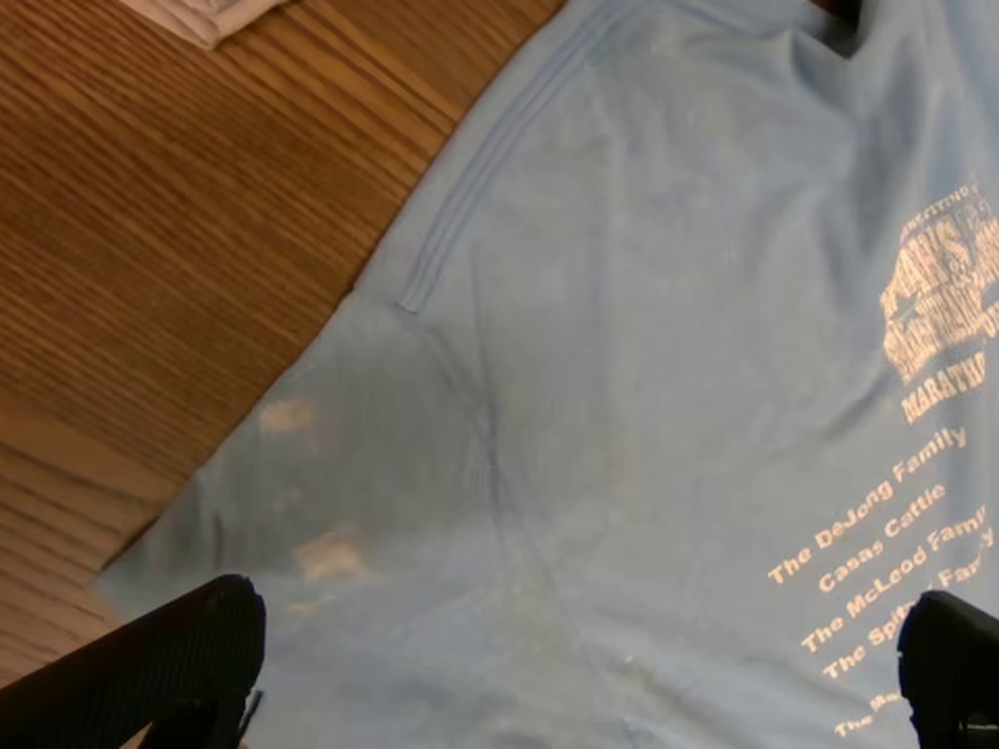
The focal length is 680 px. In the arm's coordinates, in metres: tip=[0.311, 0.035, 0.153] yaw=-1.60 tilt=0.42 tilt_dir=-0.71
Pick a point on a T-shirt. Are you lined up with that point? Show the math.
T-shirt: at (777, 360)
Going straight down, the gripper lands at: (467, 412)
Offset right in the picture ≈ 0.124 m
Offset up in the picture ≈ 0.016 m
Picture right, in the arm's axes = (cos(yaw), sin(yaw)) = (cos(-1.60), sin(-1.60)) = (-0.029, -1.000)
Picture up, in the arm's axes = (-sin(yaw), cos(yaw)) = (1.000, -0.029)
Move = offset right * picture right + offset up * picture up = 0.124 * (-0.029, -1.000) + 0.016 * (1.000, -0.029) = (0.012, -0.124) m
Goal = tip + move = (0.311, 0.035) + (0.012, -0.124) = (0.323, -0.089) m
Distance to move = sqrt(0.012^2 + (-0.124)^2) = 0.125 m
Lined up (within 0.02 m)? 0.125 >= 0.02, so no
